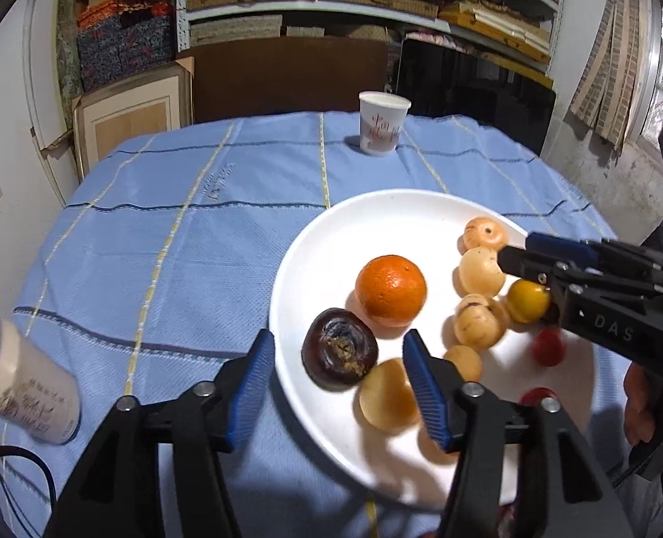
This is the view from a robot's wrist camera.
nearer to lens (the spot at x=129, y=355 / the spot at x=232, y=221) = spot at x=129, y=355
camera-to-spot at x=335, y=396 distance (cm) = 14.7
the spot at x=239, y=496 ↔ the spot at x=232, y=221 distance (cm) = 23.2
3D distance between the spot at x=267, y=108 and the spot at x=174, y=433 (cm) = 121.5
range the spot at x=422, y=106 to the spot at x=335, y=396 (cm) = 125.3
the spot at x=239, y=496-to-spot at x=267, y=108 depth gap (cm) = 89.9
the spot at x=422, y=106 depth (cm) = 103.5
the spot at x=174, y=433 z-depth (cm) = 5.6
